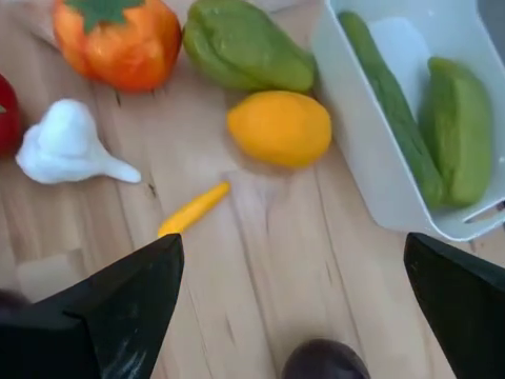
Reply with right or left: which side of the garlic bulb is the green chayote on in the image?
right
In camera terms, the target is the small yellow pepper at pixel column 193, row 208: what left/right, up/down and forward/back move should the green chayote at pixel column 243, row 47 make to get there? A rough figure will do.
left by 4 cm, down by 11 cm, forward by 3 cm
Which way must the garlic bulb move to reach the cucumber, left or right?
right
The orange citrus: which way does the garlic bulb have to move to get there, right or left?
right
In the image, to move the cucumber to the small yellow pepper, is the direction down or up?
down
